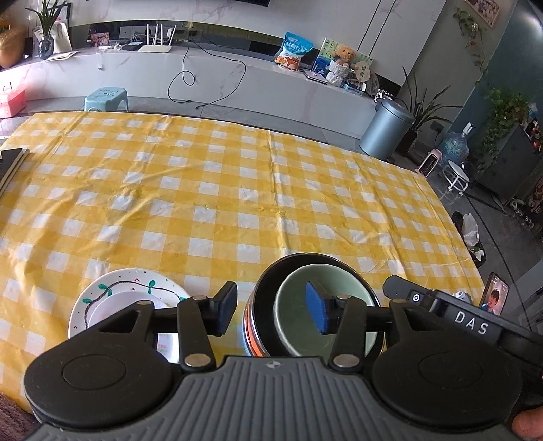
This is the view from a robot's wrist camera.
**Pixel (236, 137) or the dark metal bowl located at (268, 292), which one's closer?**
I'd say the dark metal bowl located at (268, 292).

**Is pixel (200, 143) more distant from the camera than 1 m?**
no

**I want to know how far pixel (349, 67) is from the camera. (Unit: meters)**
Roughly 1.369 m from the viewpoint.

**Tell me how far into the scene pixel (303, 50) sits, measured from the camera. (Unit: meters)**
About 1.325 m from the camera.

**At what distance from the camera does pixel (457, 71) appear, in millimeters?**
Roughly 1397 mm.

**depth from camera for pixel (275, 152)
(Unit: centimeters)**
The camera is 49.0 cm from pixel (275, 152).

